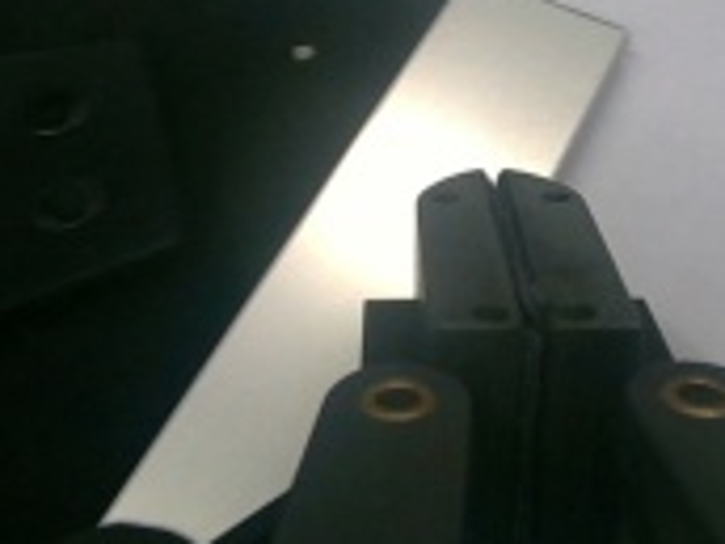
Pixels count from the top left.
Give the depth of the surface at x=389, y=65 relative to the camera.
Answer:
Looks like 0.147 metres.
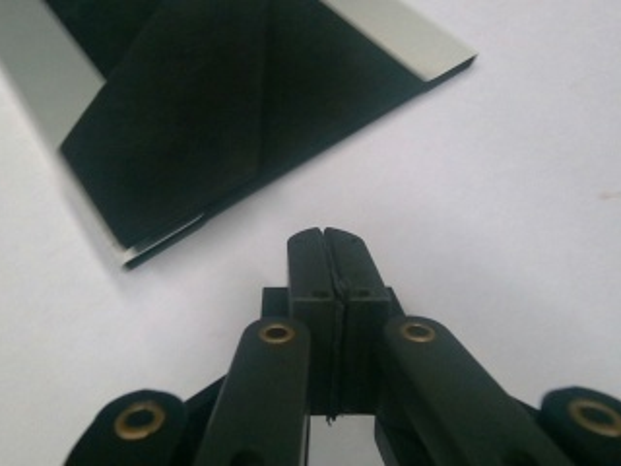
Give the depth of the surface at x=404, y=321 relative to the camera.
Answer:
Looks like 0.073 metres.
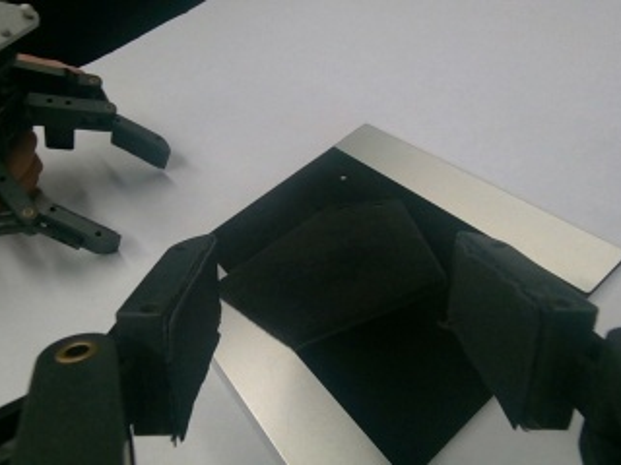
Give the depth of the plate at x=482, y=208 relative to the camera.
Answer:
Looks like 0.213 metres.
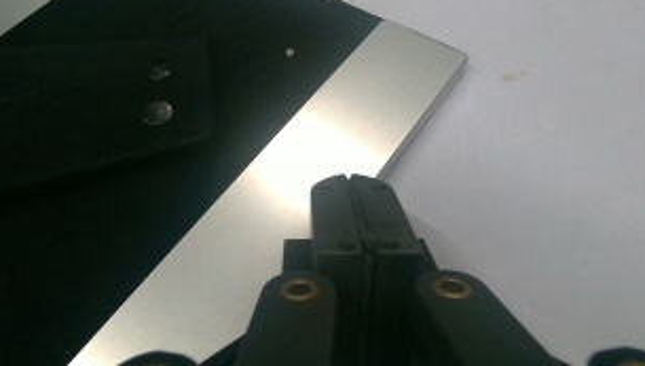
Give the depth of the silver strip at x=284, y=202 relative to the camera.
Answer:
Looks like 0.120 metres.
